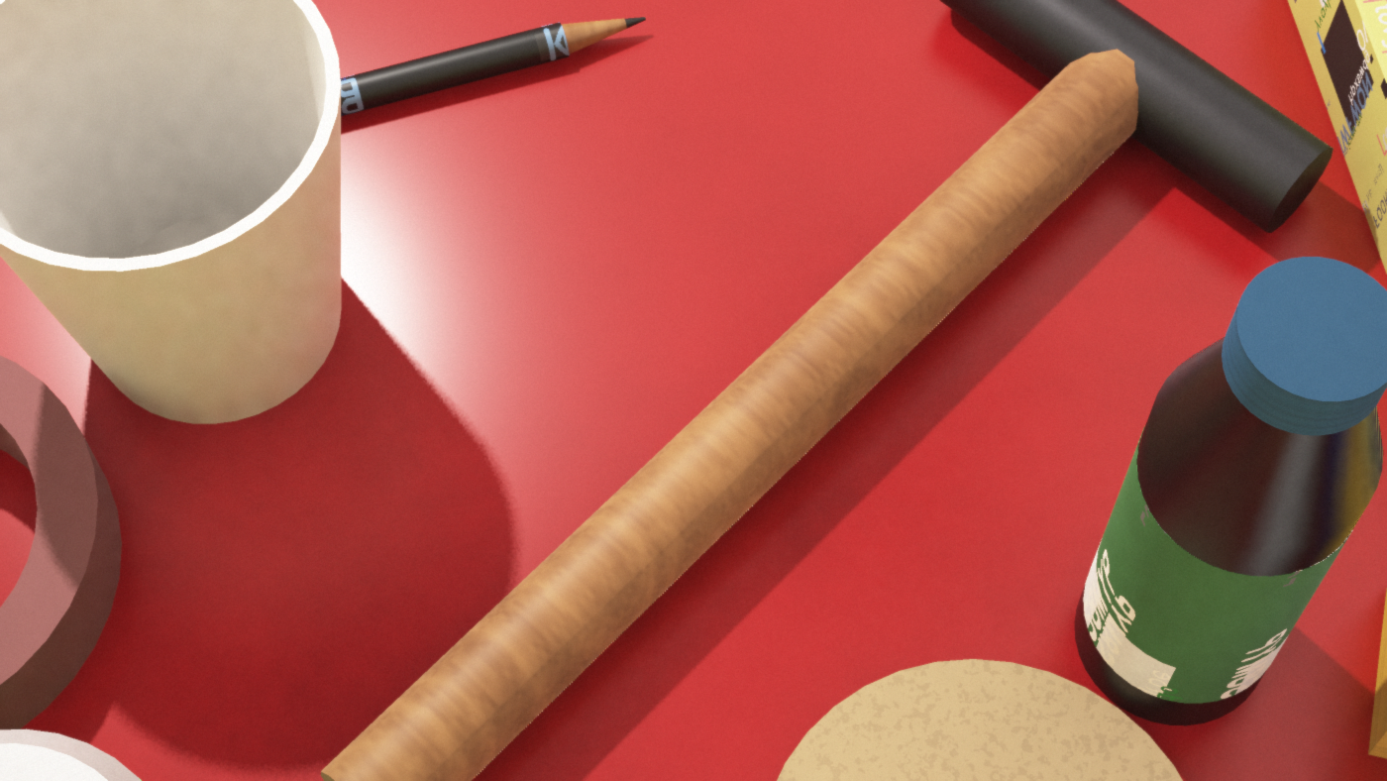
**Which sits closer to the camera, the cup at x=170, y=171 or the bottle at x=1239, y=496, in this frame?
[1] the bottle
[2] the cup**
1

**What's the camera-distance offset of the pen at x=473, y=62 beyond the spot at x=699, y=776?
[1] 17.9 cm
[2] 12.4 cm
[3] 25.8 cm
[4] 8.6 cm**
4

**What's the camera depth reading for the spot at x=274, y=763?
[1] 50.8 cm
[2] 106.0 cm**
1

